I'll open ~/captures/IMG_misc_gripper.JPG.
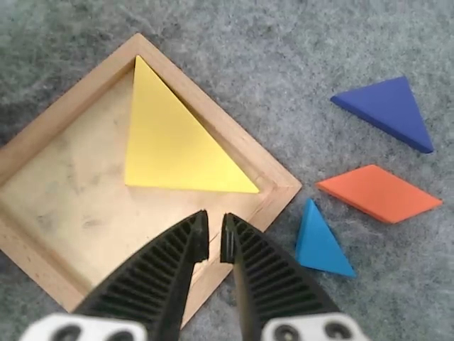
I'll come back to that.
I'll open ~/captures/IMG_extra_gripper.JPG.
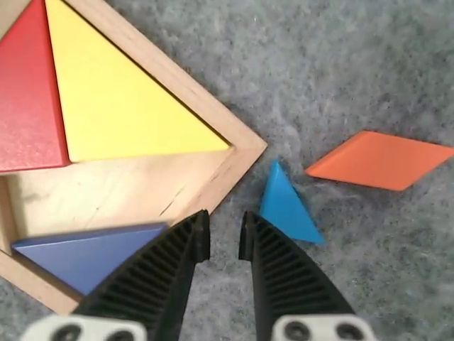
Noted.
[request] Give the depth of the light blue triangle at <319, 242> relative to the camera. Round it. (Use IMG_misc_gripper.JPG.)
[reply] That's 0.17 m.
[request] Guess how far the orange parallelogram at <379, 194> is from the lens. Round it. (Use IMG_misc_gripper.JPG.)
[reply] I'd say 0.18 m.
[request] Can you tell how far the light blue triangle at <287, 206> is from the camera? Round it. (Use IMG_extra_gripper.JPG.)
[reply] 0.15 m or so.
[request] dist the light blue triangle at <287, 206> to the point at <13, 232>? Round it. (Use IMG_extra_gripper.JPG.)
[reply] My estimate is 0.12 m.
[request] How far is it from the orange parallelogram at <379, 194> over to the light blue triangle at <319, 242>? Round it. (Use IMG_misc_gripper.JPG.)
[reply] roughly 0.04 m
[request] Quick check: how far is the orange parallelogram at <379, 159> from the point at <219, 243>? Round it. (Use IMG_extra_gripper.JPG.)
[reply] Approximately 0.09 m.
